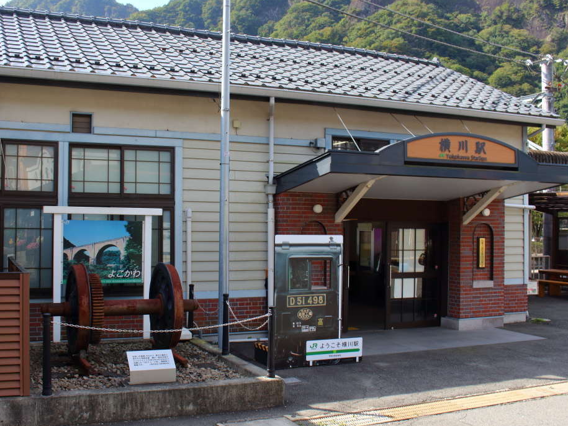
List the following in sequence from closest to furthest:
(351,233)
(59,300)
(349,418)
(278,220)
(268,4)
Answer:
(349,418), (59,300), (278,220), (351,233), (268,4)

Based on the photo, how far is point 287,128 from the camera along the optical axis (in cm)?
1054

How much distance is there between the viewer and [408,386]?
782cm

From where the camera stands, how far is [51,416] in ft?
18.8

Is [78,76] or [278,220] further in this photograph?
[278,220]

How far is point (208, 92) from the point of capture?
32.0ft

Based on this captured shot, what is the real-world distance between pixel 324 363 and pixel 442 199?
4722 millimetres

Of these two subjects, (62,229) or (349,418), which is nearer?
(349,418)

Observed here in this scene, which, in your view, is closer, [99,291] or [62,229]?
[99,291]

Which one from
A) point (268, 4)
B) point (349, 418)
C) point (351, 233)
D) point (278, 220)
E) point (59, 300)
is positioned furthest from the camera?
point (268, 4)

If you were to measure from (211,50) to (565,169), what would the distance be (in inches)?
275

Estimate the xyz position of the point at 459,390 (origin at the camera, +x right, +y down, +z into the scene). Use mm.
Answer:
(2267, 2301, 7754)

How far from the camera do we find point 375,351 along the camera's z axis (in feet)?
31.8

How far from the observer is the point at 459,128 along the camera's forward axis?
12094 millimetres

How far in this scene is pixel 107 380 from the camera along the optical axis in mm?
6701

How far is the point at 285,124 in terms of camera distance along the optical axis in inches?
415

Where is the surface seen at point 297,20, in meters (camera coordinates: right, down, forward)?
(0.74, -10.59, 32.45)

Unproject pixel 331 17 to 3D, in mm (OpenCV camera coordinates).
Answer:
(2683, -11058, 33465)

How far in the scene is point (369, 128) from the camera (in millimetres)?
11210

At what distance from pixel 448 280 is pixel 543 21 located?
161 feet

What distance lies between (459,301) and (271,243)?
412cm

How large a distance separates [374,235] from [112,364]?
6339 millimetres

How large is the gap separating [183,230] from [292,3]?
1204 inches
